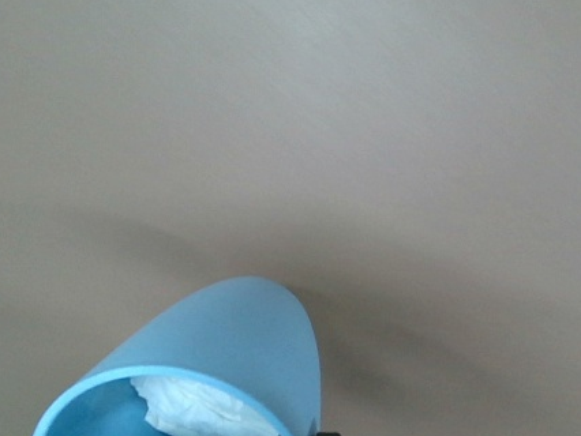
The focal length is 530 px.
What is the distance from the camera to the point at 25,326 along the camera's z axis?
314 mm

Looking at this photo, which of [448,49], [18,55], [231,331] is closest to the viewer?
[231,331]

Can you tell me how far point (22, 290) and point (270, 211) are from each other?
5.86 inches

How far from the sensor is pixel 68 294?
0.31 m

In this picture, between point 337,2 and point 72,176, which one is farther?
point 72,176

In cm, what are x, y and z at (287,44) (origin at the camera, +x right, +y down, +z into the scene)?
(-0.1, -8.8, 27.8)

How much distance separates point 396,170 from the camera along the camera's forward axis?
282 mm

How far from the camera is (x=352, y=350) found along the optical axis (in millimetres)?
299

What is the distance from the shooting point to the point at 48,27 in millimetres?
287

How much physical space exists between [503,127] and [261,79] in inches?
5.08

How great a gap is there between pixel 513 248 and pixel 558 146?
0.06m

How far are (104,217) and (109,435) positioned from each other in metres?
0.15

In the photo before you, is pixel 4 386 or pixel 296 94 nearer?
pixel 296 94

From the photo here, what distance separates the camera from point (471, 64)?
0.27m

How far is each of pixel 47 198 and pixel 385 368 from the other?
0.21 meters

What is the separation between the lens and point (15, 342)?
31.6 cm

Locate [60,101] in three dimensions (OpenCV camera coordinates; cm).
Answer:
(-11.9, -6.0, 29.3)

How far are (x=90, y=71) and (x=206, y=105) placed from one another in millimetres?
61

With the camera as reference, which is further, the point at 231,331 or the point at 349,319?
the point at 349,319

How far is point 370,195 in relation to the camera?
0.28 m

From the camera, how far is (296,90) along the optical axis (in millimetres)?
281

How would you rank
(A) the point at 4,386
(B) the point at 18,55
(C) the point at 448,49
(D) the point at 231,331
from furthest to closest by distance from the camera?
(A) the point at 4,386
(B) the point at 18,55
(C) the point at 448,49
(D) the point at 231,331

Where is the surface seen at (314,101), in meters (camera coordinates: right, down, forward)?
(0.013, -0.060, 0.281)
